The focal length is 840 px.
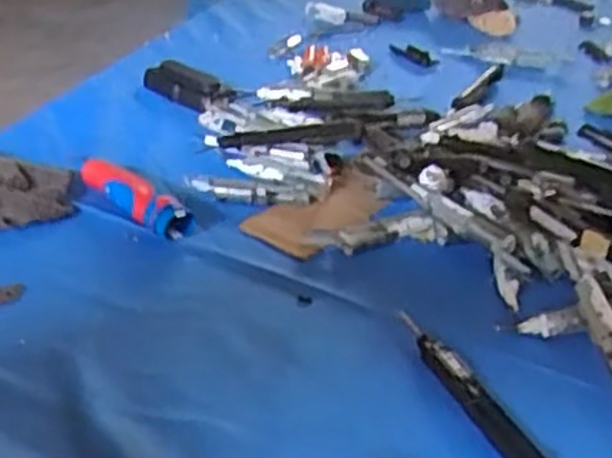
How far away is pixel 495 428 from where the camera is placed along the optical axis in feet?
1.657

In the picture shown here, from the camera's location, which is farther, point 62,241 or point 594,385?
point 62,241

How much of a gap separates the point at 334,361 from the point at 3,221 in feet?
0.945

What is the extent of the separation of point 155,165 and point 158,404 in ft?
1.000

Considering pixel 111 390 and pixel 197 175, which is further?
pixel 197 175

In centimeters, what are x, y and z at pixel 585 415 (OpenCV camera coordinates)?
(16.4, 11.2, 53.3)

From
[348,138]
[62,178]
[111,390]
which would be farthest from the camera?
[348,138]

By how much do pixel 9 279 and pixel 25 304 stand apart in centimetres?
3.3

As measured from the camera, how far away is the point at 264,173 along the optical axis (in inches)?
29.46

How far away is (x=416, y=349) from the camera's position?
1.848ft

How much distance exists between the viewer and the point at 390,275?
25.25 inches

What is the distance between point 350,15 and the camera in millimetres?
1180

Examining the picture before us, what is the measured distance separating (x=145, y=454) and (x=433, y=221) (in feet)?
1.080

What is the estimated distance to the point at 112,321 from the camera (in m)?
0.577

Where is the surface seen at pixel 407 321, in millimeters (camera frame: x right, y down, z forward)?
(68, 63, 590)

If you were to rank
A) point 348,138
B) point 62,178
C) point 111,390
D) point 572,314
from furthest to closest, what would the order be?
point 348,138
point 62,178
point 572,314
point 111,390

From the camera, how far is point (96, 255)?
638 mm

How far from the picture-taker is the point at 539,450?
0.503m

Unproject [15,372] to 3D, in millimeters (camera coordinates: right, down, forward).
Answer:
(-182, 91, 507)

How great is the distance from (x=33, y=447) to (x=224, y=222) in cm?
29.2

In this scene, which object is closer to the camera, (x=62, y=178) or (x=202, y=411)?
(x=202, y=411)

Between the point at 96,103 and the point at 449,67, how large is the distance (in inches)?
16.79

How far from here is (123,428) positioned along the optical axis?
477mm
